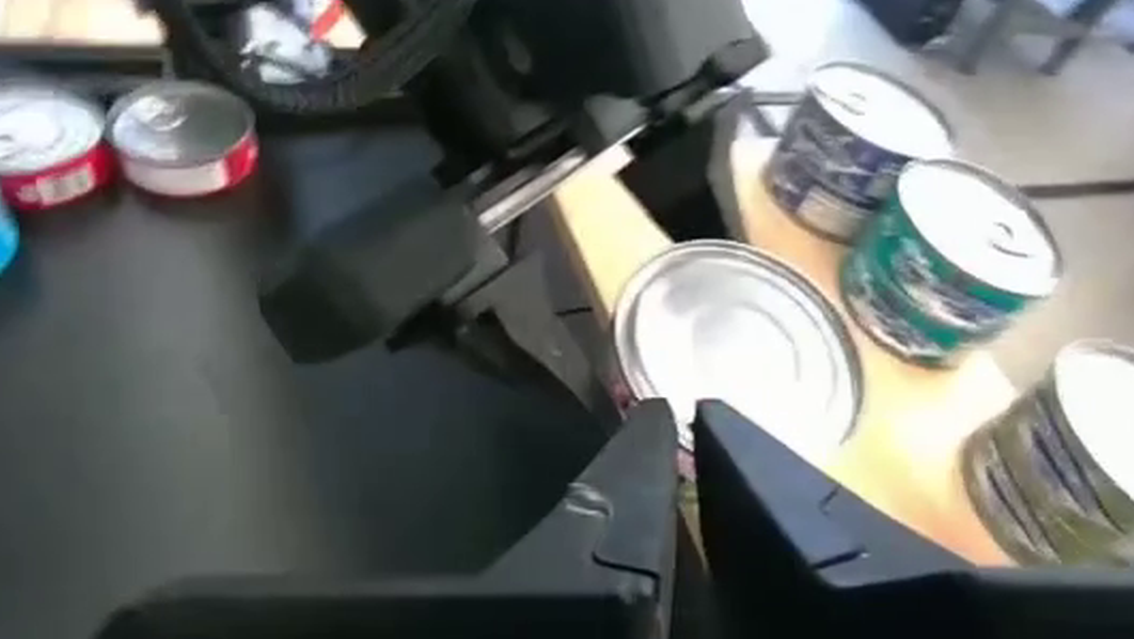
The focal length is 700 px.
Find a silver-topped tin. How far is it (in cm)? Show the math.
Pixel: (731, 334)
Edge pixels: (614, 333), (856, 359)
Size in pixels = sqrt((856 - 614)**2 + (359 - 333)**2) = 243 px
Physical size ~ 8.0 cm
Distance from the camera = focal length * physical size / size in pixels = 700 * 8.0 / 243 = 23.0 cm
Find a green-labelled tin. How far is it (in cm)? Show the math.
Pixel: (959, 248)
Edge pixels: (890, 198), (1011, 319)
Size in pixels = sqrt((1011 - 890)**2 + (319 - 198)**2) = 171 px
Physical size ~ 7.6 cm
Distance from the camera = focal length * physical size / size in pixels = 700 * 7.6 / 171 = 31.1 cm
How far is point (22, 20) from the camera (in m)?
0.529
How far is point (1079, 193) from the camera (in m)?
2.606
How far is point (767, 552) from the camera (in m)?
0.069
